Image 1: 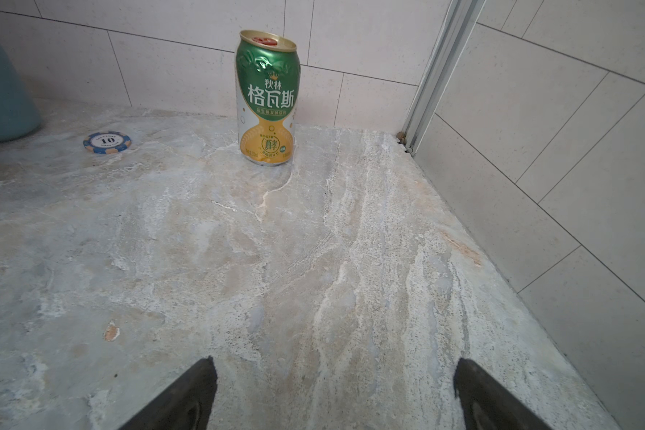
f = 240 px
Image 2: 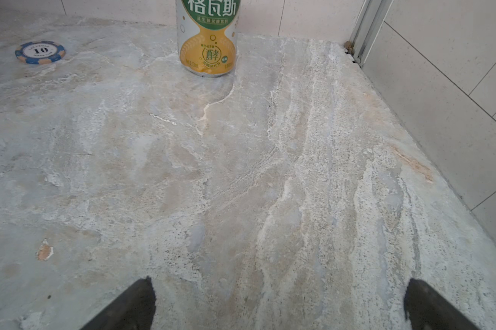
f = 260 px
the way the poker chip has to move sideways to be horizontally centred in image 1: right.
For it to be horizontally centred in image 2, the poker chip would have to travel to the right.
